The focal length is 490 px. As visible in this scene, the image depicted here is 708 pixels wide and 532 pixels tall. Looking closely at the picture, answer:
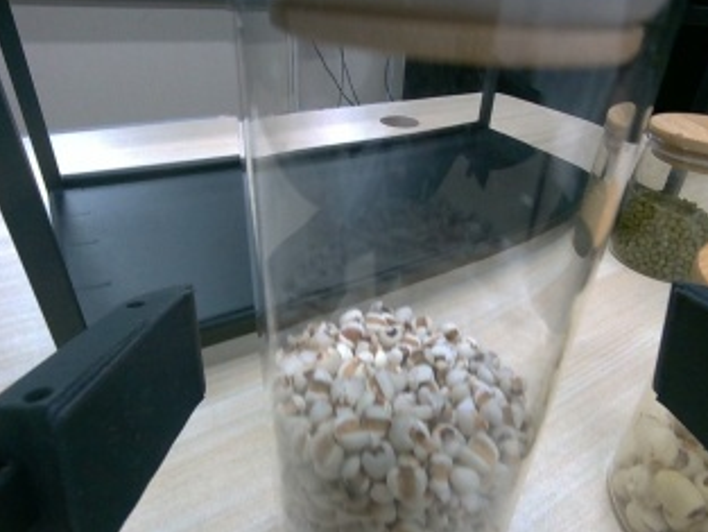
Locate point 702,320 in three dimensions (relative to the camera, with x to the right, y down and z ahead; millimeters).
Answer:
(58, 9, 77)

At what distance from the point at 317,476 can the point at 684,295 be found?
0.075m

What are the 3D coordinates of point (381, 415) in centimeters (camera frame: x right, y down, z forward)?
(0.5, 2.5, 8.4)

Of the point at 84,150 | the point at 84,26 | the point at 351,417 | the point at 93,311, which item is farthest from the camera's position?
the point at 84,26

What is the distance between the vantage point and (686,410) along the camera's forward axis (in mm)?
83

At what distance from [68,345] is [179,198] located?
284mm

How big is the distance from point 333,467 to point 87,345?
0.156 ft

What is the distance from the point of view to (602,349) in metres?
0.227

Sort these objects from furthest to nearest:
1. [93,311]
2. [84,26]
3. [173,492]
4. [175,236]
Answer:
[84,26] > [175,236] > [93,311] > [173,492]

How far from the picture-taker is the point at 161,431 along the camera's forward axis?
80 millimetres

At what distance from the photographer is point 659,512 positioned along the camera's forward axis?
134 mm

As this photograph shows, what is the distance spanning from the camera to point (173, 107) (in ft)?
5.653

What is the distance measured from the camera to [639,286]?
0.912 ft

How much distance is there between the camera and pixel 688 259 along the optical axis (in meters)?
0.269

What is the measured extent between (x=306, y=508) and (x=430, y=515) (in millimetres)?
27

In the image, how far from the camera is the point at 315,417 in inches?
3.56

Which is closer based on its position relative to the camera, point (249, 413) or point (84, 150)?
point (249, 413)

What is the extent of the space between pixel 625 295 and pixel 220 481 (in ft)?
0.759

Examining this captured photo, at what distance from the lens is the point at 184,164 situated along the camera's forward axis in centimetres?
37.9

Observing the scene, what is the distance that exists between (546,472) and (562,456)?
0.035 ft

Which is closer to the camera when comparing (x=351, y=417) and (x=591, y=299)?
(x=351, y=417)

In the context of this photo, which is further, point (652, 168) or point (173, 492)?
point (652, 168)

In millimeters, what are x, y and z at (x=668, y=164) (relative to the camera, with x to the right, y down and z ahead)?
(172, -56, 256)
